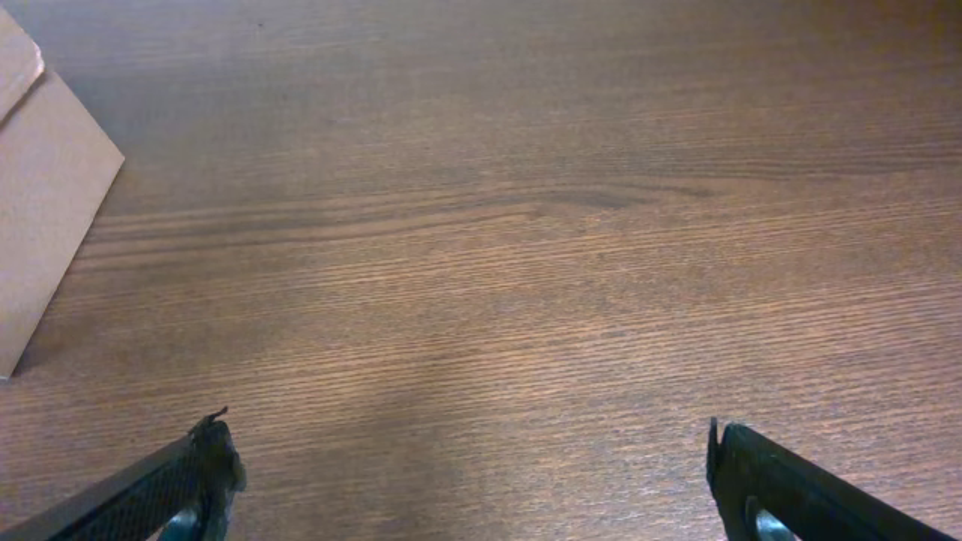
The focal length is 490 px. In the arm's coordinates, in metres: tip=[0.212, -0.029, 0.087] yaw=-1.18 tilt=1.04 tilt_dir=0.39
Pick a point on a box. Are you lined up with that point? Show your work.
Box: at (62, 160)
Where the gripper would land if lowered straight down: (474, 520)
Offset right in the image ≈ -0.201 m
Offset up in the image ≈ 0.149 m
Image right, in the arm's axes = (cos(yaw), sin(yaw)) = (cos(-1.18), sin(-1.18)) = (0.381, -0.925)
Image up, in the arm's axes = (-sin(yaw), cos(yaw)) = (0.925, 0.381)
Move = offset right × image right + offset up × image up = -0.201 × (0.381, -0.925) + 0.149 × (0.925, 0.381) = (0.061, 0.243) m
New position = tip + move = (0.212, -0.029) + (0.061, 0.243) = (0.273, 0.214) m
Length of the move = √(0.061² + 0.243²) = 0.251 m
Lined up (within 0.02 m)? 0.251 ≥ 0.02, so no
